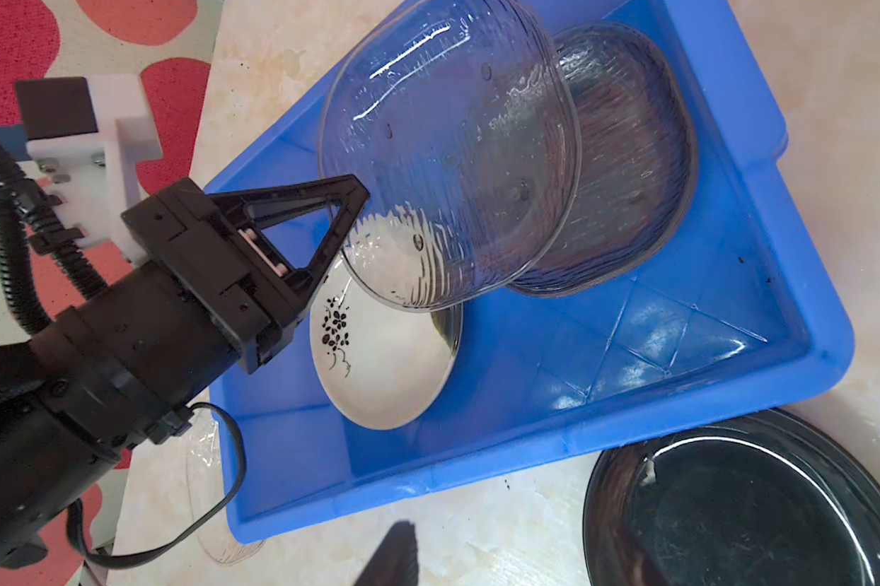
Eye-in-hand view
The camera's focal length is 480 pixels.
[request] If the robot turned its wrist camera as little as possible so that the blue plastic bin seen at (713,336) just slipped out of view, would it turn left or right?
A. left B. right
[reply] A. left
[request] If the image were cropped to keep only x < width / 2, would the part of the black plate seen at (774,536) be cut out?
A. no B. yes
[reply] B. yes
